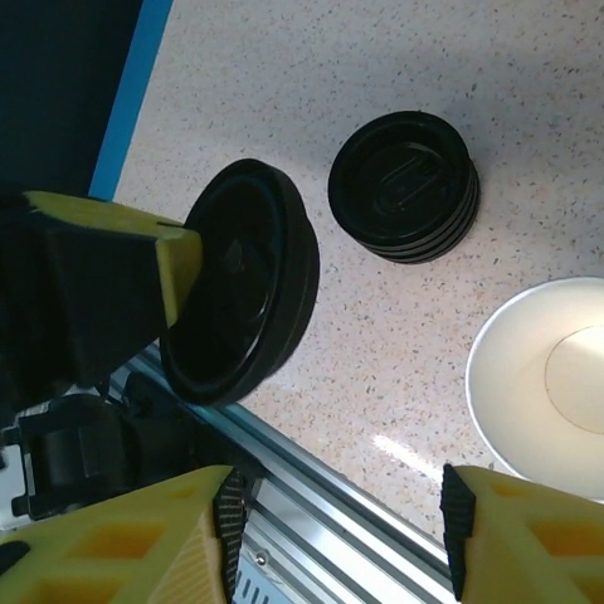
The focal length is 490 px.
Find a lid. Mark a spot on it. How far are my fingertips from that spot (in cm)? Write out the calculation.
Where the fingertips would meet: at (341, 490), depth ≈ 9.3 cm
Lid: at (244, 320), depth ≈ 17.5 cm
Ahead = object depth - fingertip depth = 17.5 - 9.3 = 8.2 cm
Right of the fingertips ≈ -3.3 cm
Down from the fingertips ≈ -3.0 cm
Distance = √(ahead² + right² + down²) = √(8.2² + (-3.3)² + (-3.0)²) = 9.3 cm
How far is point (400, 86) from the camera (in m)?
0.375
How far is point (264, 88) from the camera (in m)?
0.456
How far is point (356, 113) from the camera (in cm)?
39.6
